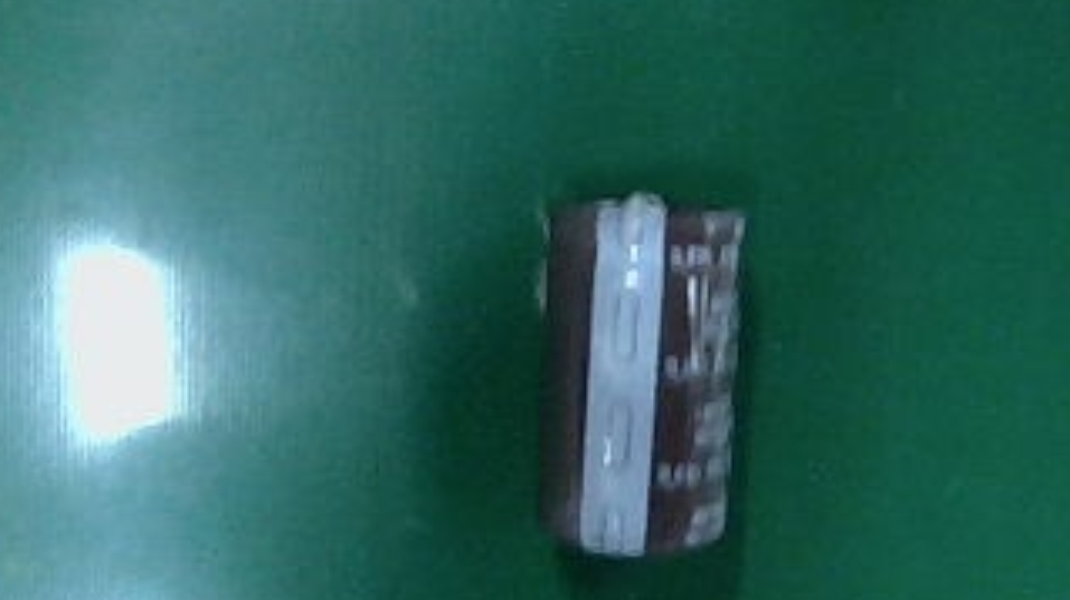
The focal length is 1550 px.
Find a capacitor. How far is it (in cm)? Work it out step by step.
Position in the image: (635, 273)
Opposite edges: (629, 556), (646, 194)
Size in pixels = √((646 − 629)² + (556 − 194)²) = 362 px
Physical size ≈ 5.9 cm
Distance = focal length × physical size ÷ size in pixels = 1550 × 5.9 ÷ 362 = 25.3 cm
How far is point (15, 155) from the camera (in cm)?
23.8
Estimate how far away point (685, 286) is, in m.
0.25
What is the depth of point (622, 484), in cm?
25.3
